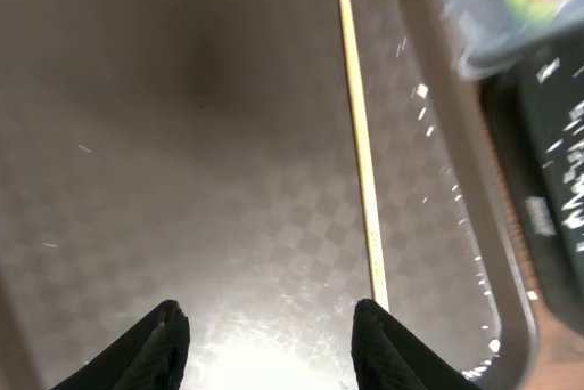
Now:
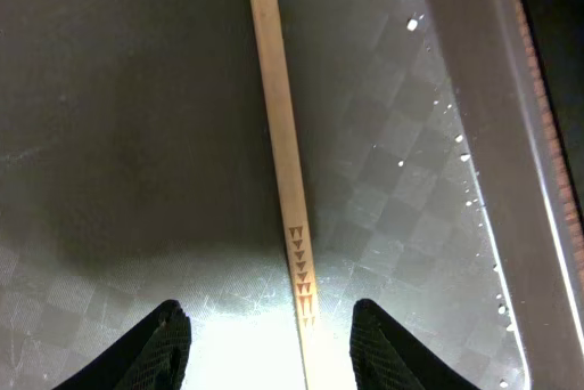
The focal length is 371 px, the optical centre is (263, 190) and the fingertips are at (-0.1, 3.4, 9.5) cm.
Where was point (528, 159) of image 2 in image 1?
[488, 201]
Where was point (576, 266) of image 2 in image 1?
[520, 260]
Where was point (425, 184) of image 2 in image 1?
[437, 211]
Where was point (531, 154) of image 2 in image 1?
[492, 196]
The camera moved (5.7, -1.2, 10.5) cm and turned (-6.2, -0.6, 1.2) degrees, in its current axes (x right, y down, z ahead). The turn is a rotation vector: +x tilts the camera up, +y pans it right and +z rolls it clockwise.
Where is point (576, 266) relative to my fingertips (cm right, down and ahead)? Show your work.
Same point in image 1: (520, 260)
Lens distortion: small
Corrected for the turn = (520, 260) rotated by (6.2, 0.6, -1.2) degrees = (523, 214)
Shift in x = 523 - 576 = -53 px
Pixels from centre = 523 - 263 = 260 px
Depth = (focal length · move right - pixels from centre · move ahead) / shift = (371 · 5.7 - 260 · 10.5) / (-53) = (2114.7 - 2730) / (-53) = -615.3 / (-53) = 11.6 cm
Right of the camera = (x - centre x) · depth / focal length = (576 - 263) · 11.6 / 371 = 9.8 cm
Down from the camera = (y - centre y) · depth / focal length = (266 - 190) · 11.6 / 371 = 2.4 cm
From the fingertips = (right, down, depth) - fingertips = (9.8, 2.4, 11.6) - (-0.1, 3.4, 9.5) = (9.9, -1.0, 2.1) cm
Would the fingertips close on that exact spot? no
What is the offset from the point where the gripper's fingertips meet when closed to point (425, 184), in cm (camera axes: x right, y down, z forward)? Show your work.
Same point in image 1: (437, 211)
Lens distortion: small, but the shift is too small to rely on once the turn is undone
Depth ≈ 12.0 cm
Right of the camera = (x - centre x) · depth / focal length = (425 - 263) · 12.0 / 371 = 5.2 cm
Down from the camera = (y - centre y) · depth / focal length = (184 - 190) · 12.0 / 371 = -0.2 cm
From the fingertips = (right, down, depth) - fingertips = (5.2, -0.2, 12.0) - (-0.1, 3.4, 9.5) = (5.3, -3.6, 2.5) cm
Would the fingertips close on that exact spot? no
